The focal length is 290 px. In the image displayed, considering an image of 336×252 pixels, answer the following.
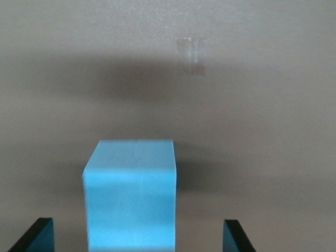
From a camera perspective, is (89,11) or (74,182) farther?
(74,182)

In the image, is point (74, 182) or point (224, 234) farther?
point (74, 182)

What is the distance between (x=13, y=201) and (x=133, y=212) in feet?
0.48

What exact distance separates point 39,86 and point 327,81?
0.25 meters

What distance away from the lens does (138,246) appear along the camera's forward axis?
20.8cm

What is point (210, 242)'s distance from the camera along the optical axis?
0.30 meters

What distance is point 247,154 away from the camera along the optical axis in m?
0.27

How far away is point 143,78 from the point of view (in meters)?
0.24

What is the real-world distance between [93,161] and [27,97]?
0.291ft

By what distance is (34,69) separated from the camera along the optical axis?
236 millimetres

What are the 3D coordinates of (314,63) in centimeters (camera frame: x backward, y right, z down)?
(-24.5, 12.4, -5.4)

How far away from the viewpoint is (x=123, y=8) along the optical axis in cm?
22.5

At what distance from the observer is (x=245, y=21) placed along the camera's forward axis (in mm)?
232

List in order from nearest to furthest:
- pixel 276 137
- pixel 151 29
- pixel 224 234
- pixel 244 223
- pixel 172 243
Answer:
1. pixel 224 234
2. pixel 172 243
3. pixel 151 29
4. pixel 276 137
5. pixel 244 223

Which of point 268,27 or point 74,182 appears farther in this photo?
point 74,182

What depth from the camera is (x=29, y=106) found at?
24.6 centimetres

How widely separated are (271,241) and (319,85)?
0.16 meters

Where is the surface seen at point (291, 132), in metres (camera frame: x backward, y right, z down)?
(-0.264, 0.112, 0.006)

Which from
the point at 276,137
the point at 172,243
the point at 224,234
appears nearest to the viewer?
the point at 224,234

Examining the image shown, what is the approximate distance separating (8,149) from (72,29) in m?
0.12

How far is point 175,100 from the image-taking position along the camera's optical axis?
250mm

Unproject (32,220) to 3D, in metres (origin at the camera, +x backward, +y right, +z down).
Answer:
(-0.282, -0.134, 0.093)
